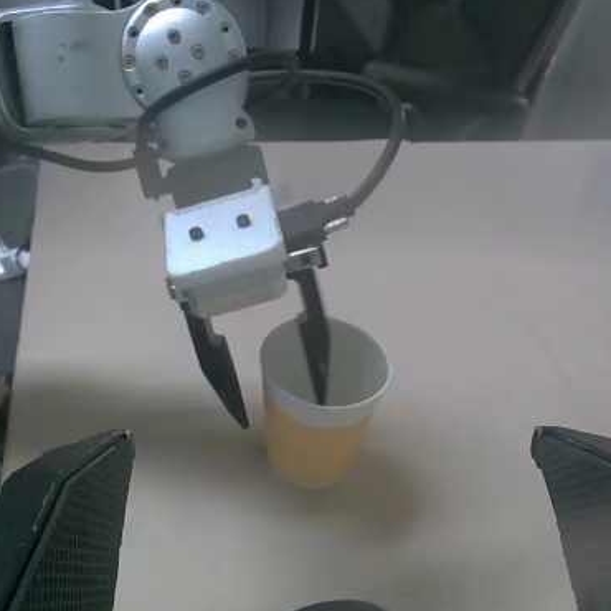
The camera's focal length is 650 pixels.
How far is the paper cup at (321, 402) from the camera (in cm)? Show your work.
True size ≈ 6.1 cm
Opposite edges: (265, 405), (378, 400)
Apparent size = √((378 - 265)² + (405 - 400)²) = 113 px
Distance from the camera = focal length · true size / apparent size = 650 · 6.1 / 113 = 35.1 cm
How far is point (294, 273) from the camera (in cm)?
31.1
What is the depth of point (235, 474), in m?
0.391
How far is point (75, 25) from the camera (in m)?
0.275
